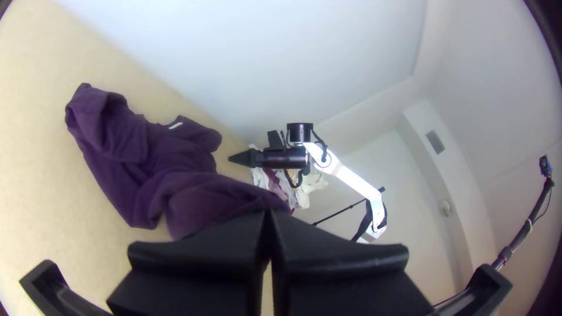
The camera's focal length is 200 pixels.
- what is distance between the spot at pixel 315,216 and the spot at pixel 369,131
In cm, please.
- roughly 104 cm
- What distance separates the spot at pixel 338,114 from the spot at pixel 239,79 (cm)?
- roughly 80 cm
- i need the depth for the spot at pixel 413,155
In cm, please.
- roughly 182 cm
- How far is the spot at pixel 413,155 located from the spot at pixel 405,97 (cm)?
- roughly 77 cm
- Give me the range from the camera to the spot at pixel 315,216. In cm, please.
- roughly 206 cm
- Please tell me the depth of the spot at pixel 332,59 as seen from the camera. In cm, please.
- roughly 81 cm
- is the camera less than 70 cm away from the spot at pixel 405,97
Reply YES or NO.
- NO
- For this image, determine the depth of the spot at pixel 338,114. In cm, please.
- roughly 128 cm
